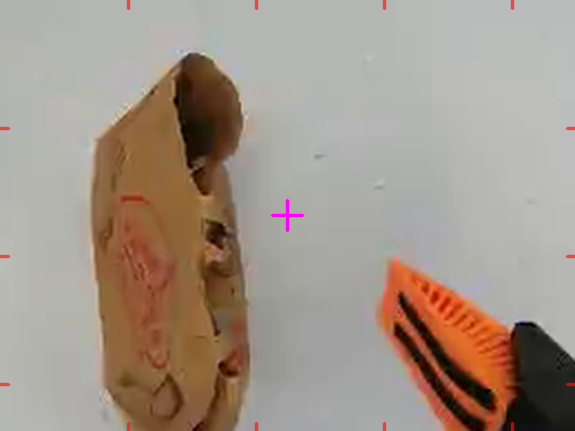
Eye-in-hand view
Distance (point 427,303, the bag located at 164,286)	35.1 centimetres
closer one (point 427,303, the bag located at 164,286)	Point 427,303
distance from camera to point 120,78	72.1 centimetres
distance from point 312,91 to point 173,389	46.7 centimetres
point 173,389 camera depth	46.4 centimetres
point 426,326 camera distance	16.9 centimetres
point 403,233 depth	78.4 centimetres
